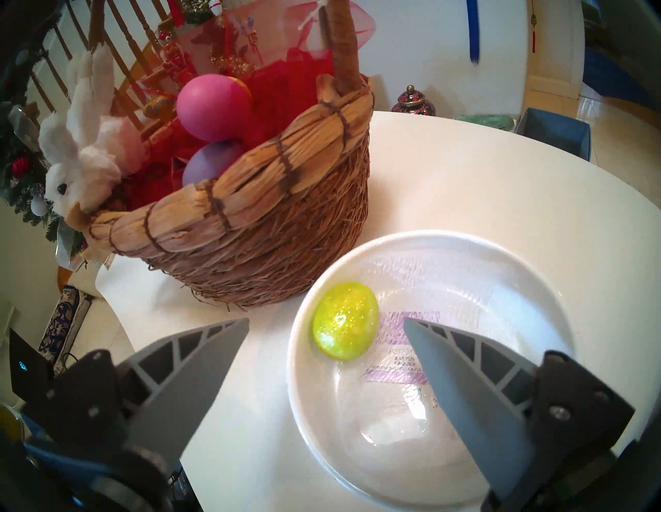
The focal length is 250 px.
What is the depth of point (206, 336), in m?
0.086
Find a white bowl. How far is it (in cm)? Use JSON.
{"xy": [382, 438], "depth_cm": 12.3}
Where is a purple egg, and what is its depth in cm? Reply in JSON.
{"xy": [212, 159], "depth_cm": 15.7}
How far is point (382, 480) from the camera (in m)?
0.091
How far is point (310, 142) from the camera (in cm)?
12.1
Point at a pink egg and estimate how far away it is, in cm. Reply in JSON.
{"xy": [214, 104], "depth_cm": 12.9}
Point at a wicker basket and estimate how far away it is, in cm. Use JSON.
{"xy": [249, 237], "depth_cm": 13.9}
